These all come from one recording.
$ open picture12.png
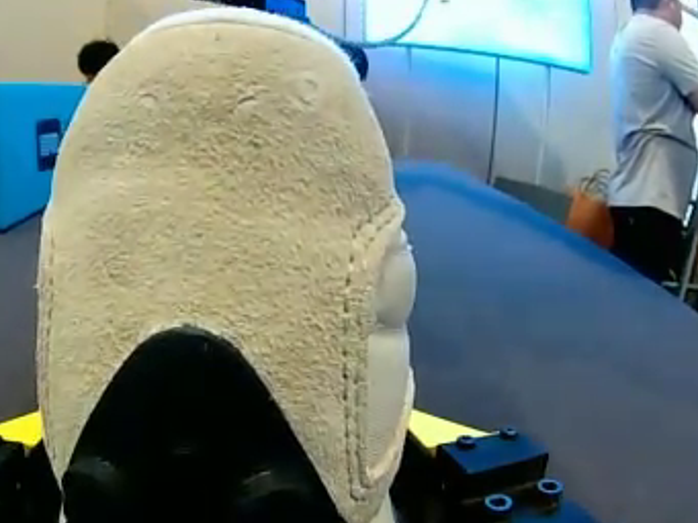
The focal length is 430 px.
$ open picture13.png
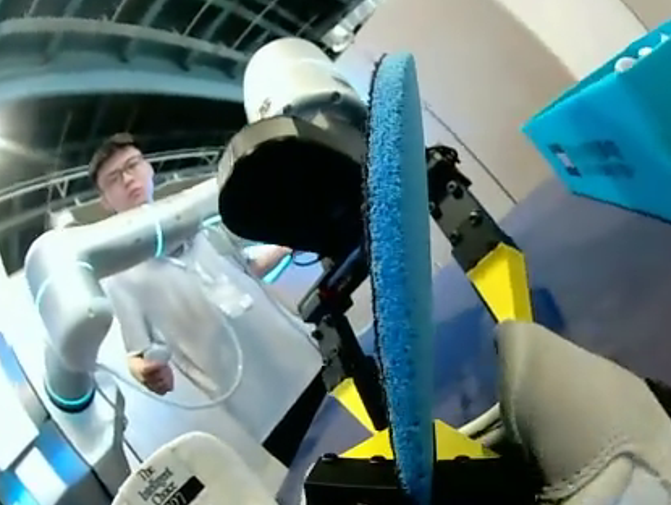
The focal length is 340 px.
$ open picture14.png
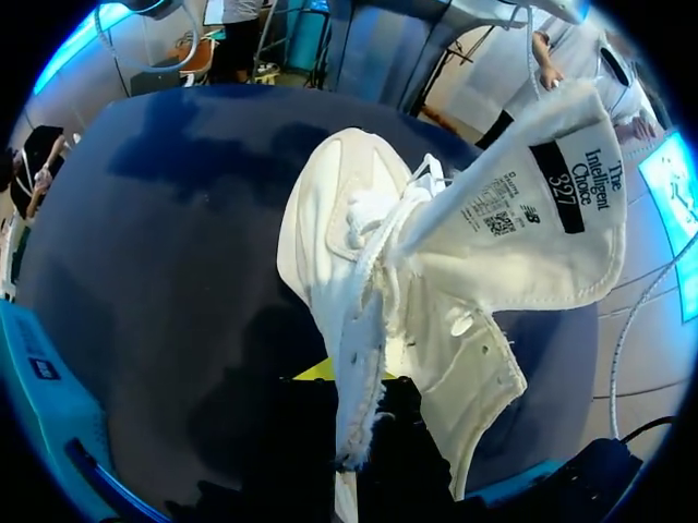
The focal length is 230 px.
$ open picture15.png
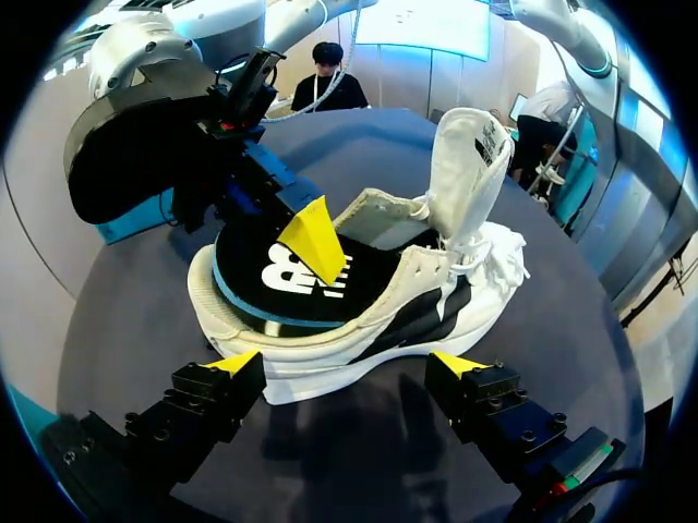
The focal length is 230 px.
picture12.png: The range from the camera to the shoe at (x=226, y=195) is seventy-three millimetres.
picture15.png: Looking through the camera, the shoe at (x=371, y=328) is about one hundred eight millimetres away.
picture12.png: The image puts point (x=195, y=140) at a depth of seventy-two millimetres.
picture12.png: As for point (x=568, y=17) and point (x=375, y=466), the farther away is point (x=568, y=17).
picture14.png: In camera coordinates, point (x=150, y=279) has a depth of two hundred six millimetres.
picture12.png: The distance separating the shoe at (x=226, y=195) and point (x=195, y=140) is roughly twelve millimetres.
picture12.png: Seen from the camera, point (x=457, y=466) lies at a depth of eighty-three millimetres.
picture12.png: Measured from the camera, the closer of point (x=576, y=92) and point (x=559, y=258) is point (x=559, y=258).
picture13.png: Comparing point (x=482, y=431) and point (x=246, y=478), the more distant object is point (x=246, y=478).
